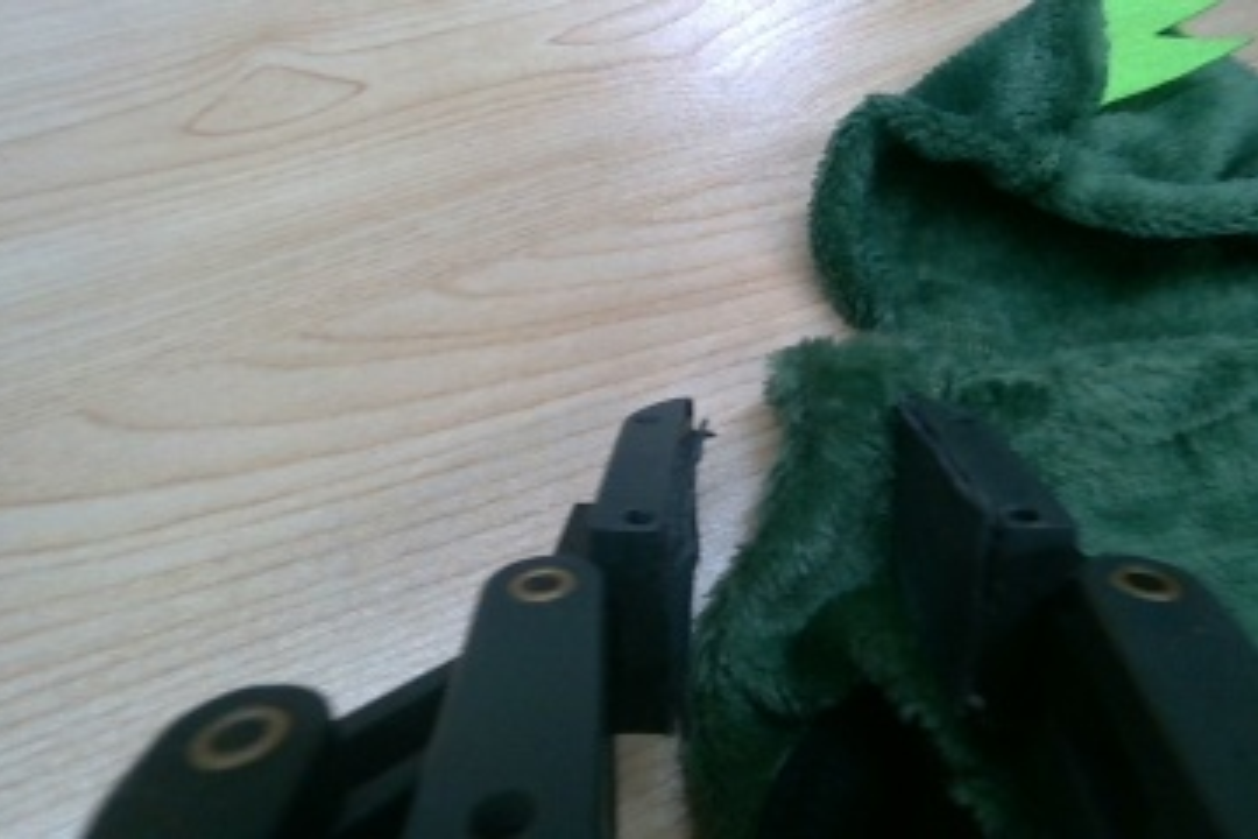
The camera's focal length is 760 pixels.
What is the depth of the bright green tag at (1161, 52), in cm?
12.7
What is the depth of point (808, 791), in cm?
7.7
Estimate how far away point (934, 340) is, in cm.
10.0
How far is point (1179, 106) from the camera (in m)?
0.130
